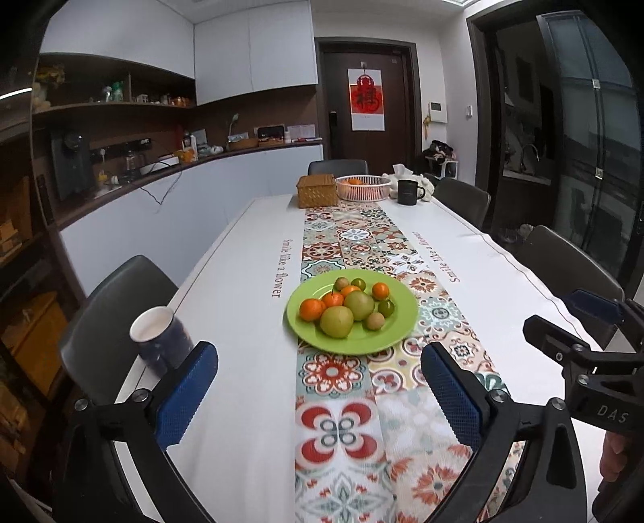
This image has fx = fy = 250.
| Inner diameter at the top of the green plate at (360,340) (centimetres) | 20 centimetres |
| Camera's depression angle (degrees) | 29° |
